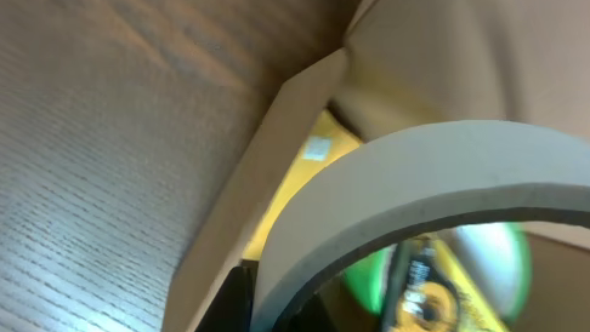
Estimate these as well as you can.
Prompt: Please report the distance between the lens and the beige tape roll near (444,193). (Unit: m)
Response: 0.063 m

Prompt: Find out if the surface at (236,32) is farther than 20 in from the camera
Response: no

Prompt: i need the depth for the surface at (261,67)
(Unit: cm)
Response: 22.6 cm

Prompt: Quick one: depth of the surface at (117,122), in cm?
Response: 20.8 cm

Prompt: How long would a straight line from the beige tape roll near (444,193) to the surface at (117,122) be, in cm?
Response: 19.1 cm

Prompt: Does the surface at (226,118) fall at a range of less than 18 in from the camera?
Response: yes

